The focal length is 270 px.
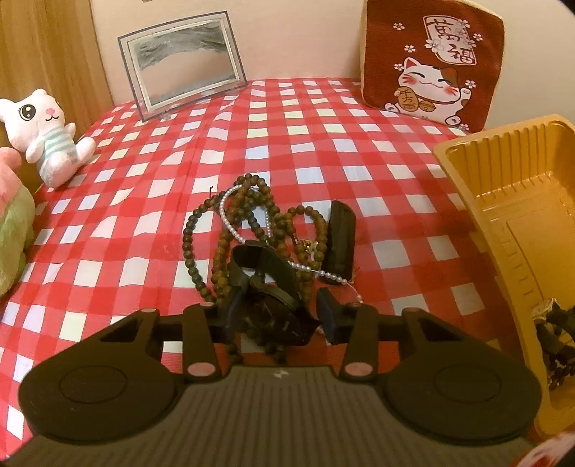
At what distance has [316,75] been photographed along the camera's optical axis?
1.739 ft

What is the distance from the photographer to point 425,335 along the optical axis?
3.01 inches

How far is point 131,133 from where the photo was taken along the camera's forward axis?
395 mm

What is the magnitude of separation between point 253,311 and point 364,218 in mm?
137

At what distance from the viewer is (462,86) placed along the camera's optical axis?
315mm

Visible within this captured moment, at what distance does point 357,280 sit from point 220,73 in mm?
455

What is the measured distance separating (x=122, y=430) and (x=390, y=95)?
48.2cm

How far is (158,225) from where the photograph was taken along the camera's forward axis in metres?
0.24

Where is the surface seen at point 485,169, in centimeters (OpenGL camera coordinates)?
(22.8, 6.4, -22.9)

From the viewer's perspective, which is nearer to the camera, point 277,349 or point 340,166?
point 277,349

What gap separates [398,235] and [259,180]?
0.14 metres

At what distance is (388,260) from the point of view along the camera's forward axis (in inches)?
8.10

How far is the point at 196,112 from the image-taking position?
42.6 centimetres

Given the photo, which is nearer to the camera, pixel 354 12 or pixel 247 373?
pixel 247 373

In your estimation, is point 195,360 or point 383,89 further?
point 383,89

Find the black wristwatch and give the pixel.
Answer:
(277, 309)

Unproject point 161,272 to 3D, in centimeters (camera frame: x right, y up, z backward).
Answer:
(-9.8, -3.7, -20.4)

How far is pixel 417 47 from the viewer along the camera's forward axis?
0.31 metres
